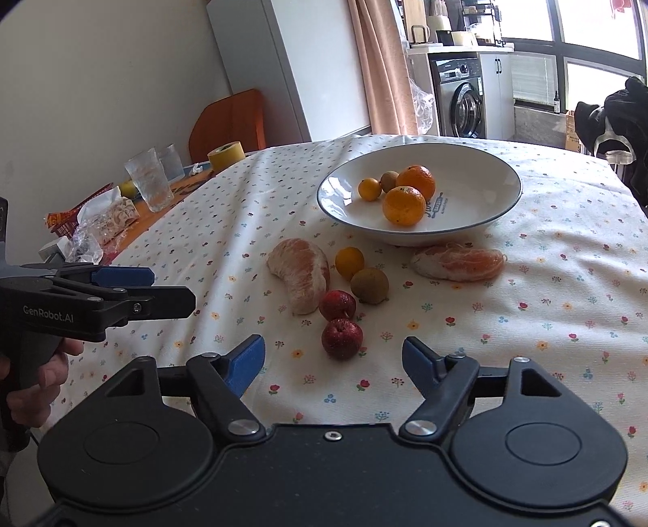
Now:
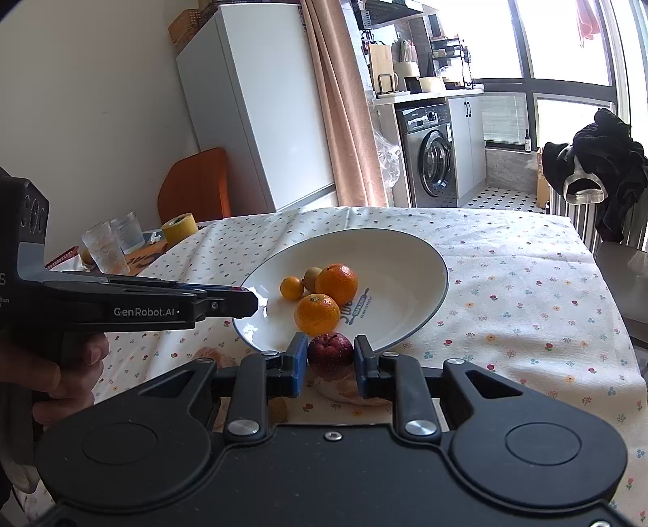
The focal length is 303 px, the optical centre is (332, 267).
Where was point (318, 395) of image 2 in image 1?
[415, 274]
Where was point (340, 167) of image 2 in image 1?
[376, 110]
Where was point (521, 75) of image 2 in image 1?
[551, 38]
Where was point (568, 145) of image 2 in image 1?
[599, 106]
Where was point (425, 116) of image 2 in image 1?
[458, 69]
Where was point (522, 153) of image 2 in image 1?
[551, 113]
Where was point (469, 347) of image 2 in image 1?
[542, 240]
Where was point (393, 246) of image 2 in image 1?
[462, 158]
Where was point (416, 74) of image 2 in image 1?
[447, 28]
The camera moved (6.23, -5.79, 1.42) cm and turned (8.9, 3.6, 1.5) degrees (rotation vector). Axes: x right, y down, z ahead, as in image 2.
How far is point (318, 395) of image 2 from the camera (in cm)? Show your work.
Same point in image 1: (415, 274)
Lens distortion: too large to triangulate
Depth ≈ 21.7 cm
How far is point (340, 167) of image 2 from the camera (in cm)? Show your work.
Same point in image 1: (376, 110)
Lens distortion: too large to triangulate
Depth ≈ 125.3 cm
